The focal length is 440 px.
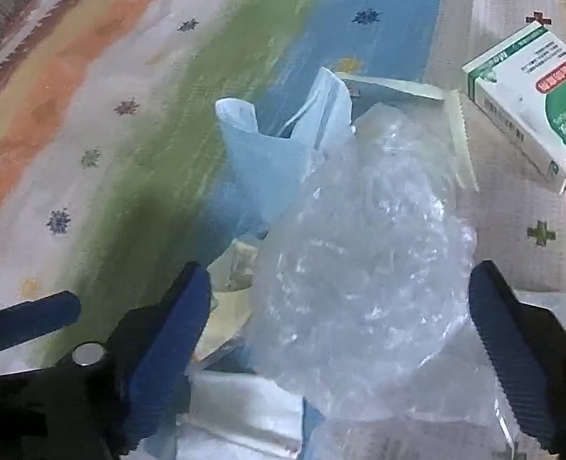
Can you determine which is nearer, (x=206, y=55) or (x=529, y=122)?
(x=529, y=122)

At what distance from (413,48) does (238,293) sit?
0.214 metres

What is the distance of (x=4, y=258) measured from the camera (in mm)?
319

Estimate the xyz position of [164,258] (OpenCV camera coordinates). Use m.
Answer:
(-0.075, 0.020, 0.270)

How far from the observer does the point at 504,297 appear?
0.091 metres

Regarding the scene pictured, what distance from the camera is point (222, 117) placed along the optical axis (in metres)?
0.199

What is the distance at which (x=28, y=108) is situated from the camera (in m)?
0.423

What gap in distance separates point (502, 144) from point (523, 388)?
200mm

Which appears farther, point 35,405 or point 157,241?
point 157,241

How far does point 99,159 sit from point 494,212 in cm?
29.7

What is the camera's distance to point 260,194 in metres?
0.223

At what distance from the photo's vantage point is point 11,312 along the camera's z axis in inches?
7.12

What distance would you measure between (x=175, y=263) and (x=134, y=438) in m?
0.194

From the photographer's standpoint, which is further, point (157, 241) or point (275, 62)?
point (275, 62)

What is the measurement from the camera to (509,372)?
0.268ft

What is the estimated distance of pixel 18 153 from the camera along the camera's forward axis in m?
0.386

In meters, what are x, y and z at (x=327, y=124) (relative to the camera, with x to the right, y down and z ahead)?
(0.020, -0.048, 0.198)

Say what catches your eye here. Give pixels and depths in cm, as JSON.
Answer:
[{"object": "green-and-white carton", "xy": [554, 114], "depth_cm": 20.6}]
